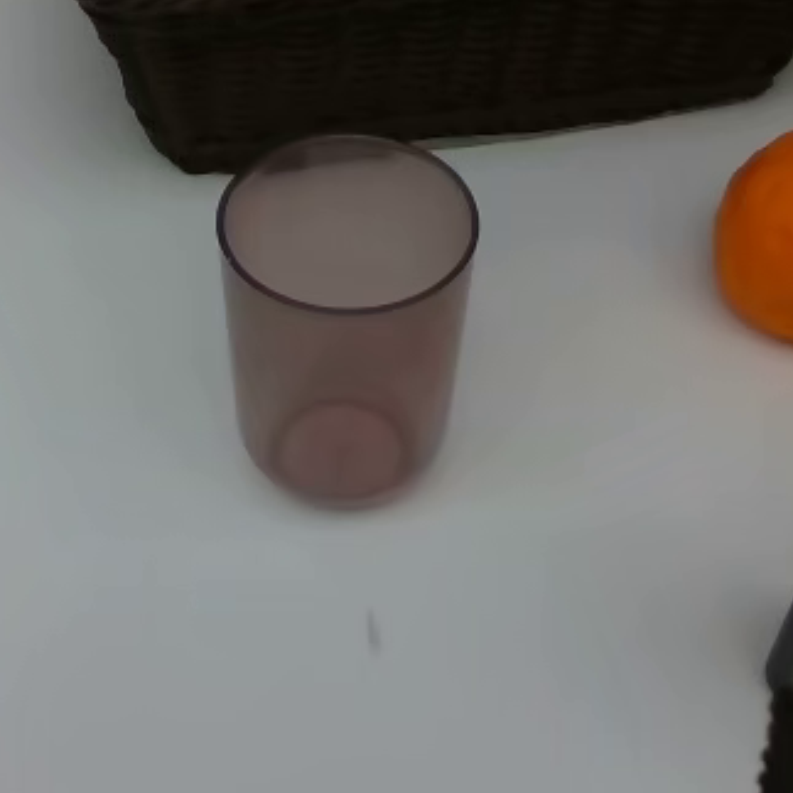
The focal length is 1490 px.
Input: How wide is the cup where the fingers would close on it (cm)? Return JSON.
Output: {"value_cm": 6.4}
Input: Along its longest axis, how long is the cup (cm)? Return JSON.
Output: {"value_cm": 11.2}
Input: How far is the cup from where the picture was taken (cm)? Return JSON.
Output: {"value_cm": 37.7}
